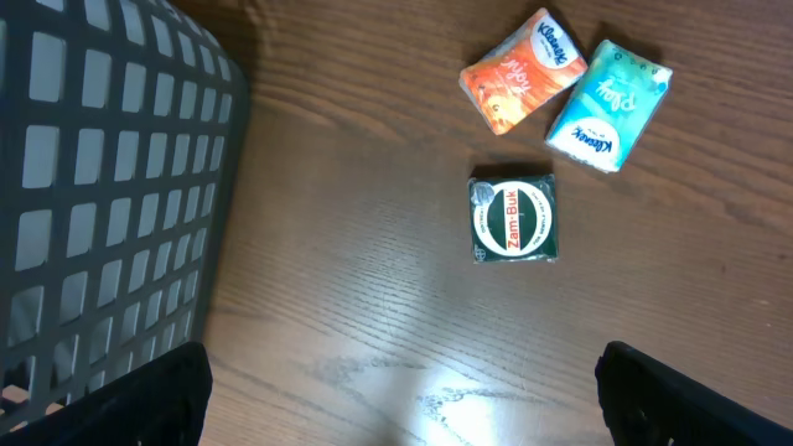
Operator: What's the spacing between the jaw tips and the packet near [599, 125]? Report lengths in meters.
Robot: 0.242
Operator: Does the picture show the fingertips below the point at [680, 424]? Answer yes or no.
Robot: No
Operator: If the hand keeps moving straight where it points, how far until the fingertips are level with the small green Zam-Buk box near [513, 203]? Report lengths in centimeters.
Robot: 19.8
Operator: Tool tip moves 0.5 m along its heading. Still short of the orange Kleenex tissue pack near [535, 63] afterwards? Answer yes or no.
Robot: No
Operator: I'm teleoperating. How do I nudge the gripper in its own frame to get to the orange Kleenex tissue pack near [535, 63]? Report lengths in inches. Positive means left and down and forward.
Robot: -3.6, -2.0, 8.6
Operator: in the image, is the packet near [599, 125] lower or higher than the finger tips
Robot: Higher
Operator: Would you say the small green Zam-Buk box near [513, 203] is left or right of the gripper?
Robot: right
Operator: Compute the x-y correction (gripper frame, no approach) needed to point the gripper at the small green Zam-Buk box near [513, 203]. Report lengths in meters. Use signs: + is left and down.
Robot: -0.083, 0.044
